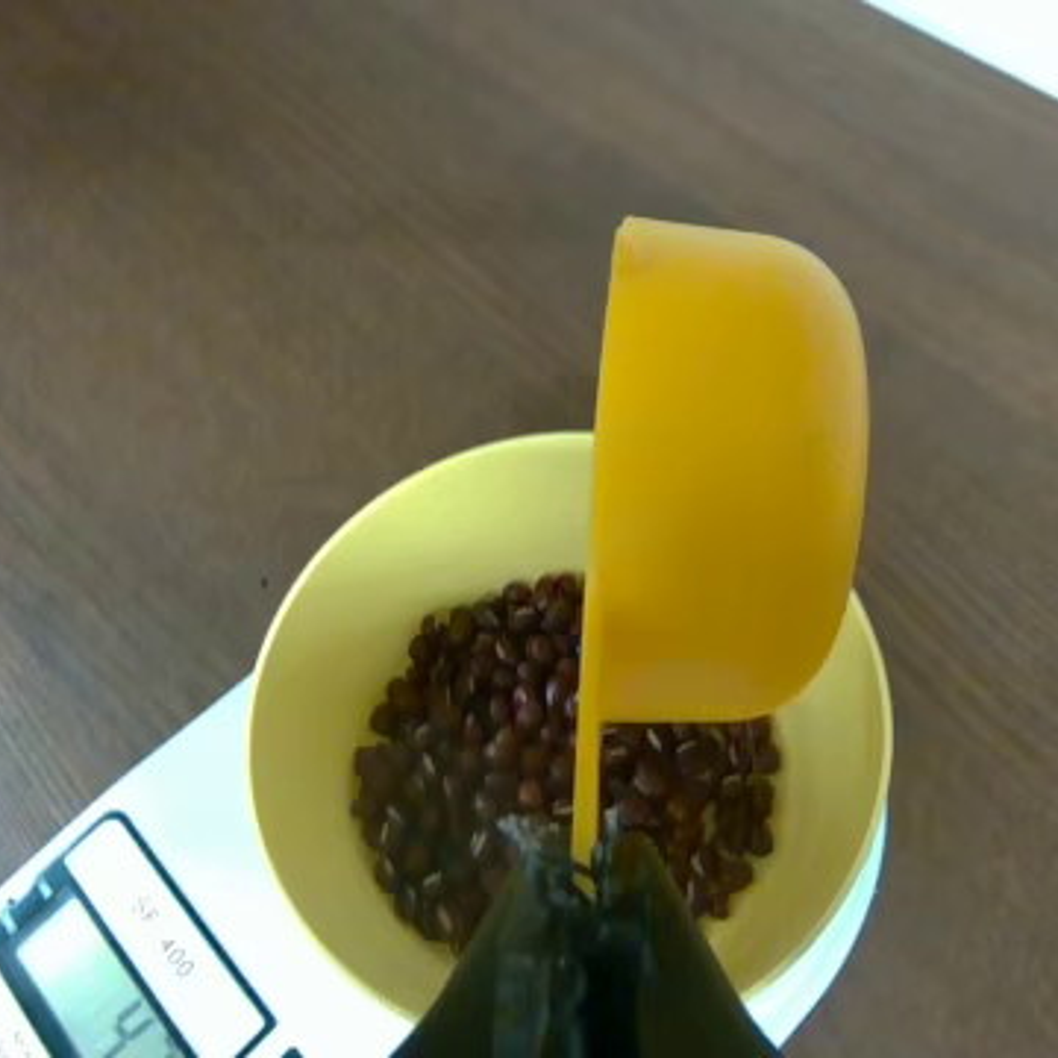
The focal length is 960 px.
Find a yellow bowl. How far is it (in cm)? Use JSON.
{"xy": [477, 524], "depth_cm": 21.6}
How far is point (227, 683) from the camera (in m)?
0.272
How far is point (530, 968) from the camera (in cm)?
6.5
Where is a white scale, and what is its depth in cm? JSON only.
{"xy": [136, 953], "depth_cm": 21.7}
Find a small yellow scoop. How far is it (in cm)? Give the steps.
Location: (733, 365)
Edge pixels: (592, 538), (853, 553)
Apparent span = sqrt((853 - 592)^2 + (553 - 538)^2) = 261 px
True span ≈ 2.7 cm
Distance from the camera = focal length * true span / apparent span = 960 * 2.7 / 261 = 9.9 cm
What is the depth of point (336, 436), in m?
0.316
